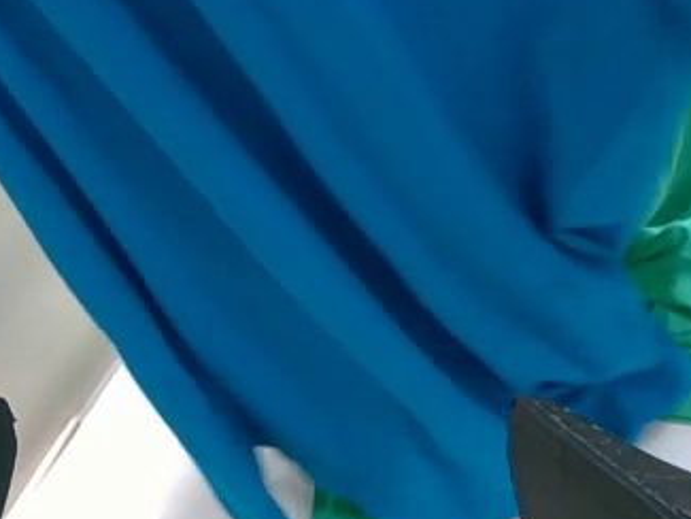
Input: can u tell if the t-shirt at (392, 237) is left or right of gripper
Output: Right
